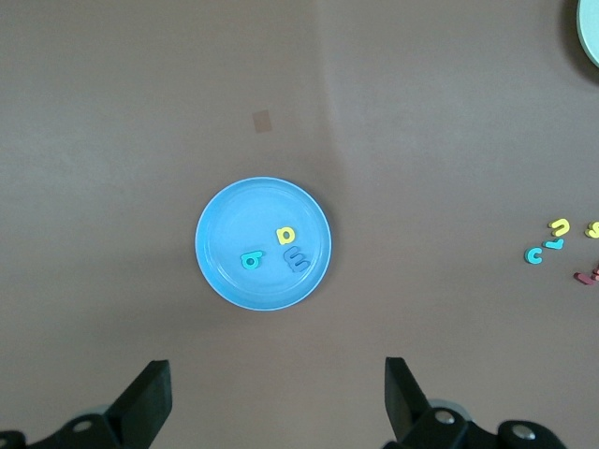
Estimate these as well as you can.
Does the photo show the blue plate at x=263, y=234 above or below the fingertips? In the photo, the blue plate at x=263, y=234 is above the fingertips.
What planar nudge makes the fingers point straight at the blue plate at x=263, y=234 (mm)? Lining the jaws up with the blue plate at x=263, y=234 requires a translation of 49 mm left and 20 mm up.
